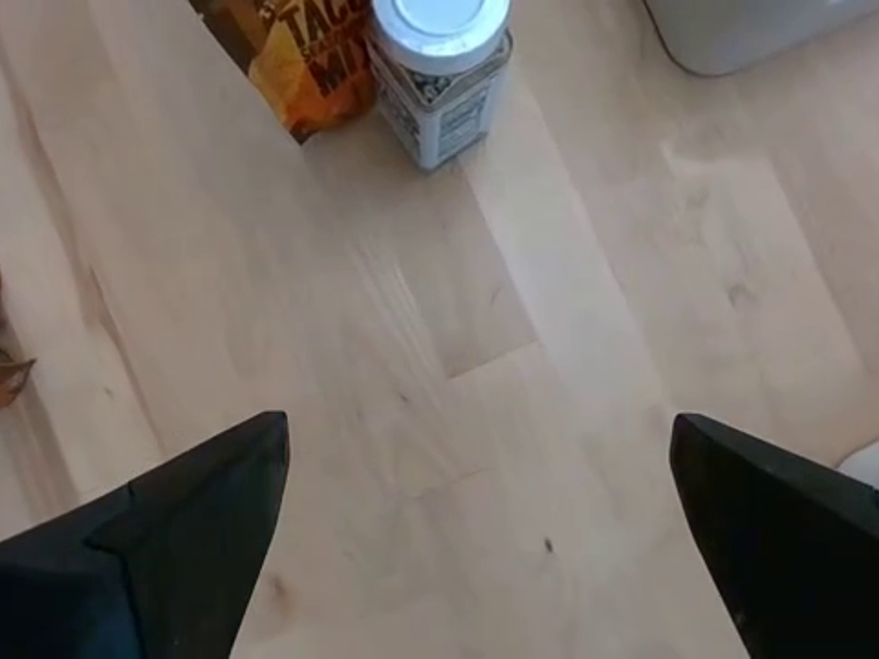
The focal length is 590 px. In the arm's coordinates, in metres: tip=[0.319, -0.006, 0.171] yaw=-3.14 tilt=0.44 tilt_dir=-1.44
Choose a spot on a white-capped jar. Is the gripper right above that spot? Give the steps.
White-capped jar: at (440, 44)
Where the gripper would land: (467, 398)
Error right in the picture ~ -0.010 m
Error up in the picture ~ 0.114 m
Picture right, in the arm's axes = (cos(yaw), sin(yaw)) = (cos(-3.14), sin(-3.14)) = (-1.000, -0.002)
Picture up, in the arm's axes = (-sin(yaw), cos(yaw)) = (0.002, -1.000)
Move = error right * picture right + error up * picture up = -0.010 * (-1.000, -0.002) + 0.114 * (0.002, -1.000) = (0.010, -0.114) m
Target = tip + move = (0.319, -0.006) + (0.010, -0.114) = (0.329, -0.120) m
Distance to move = sqrt(0.010**2 + (-0.114)**2) = 0.114 m
Lined up (within 0.02 m)? 0.114 >= 0.02, so no
